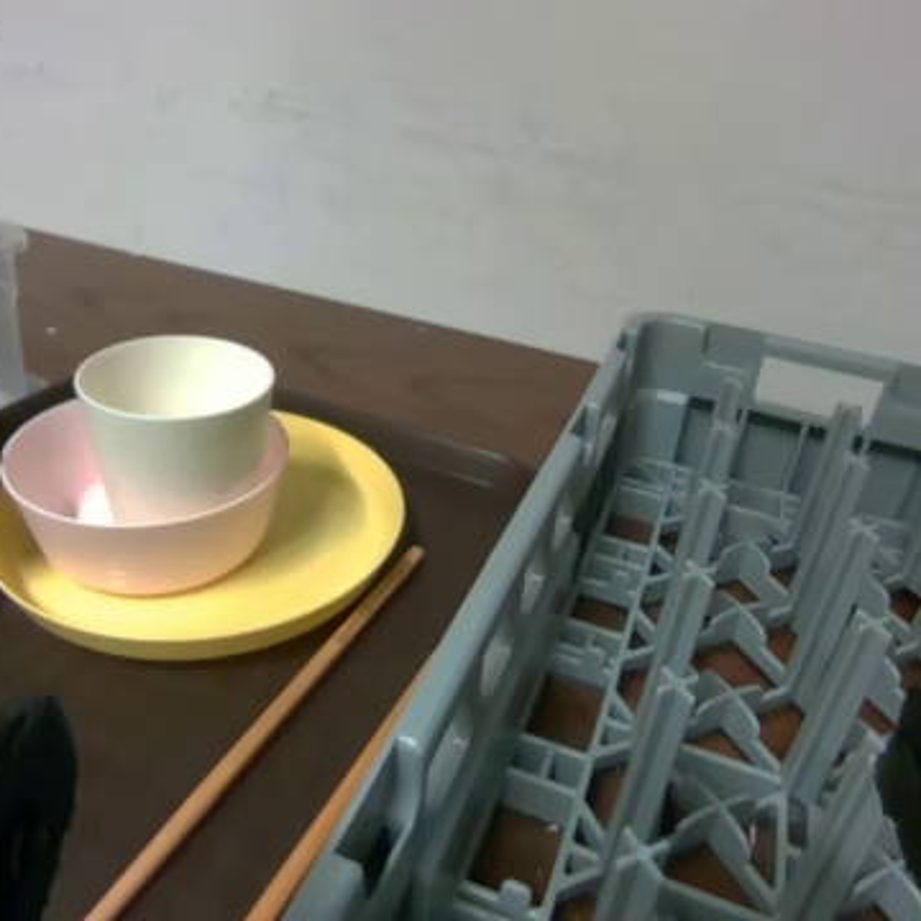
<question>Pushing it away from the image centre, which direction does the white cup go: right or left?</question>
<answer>left</answer>
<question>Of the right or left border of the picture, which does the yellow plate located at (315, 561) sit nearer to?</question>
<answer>left</answer>
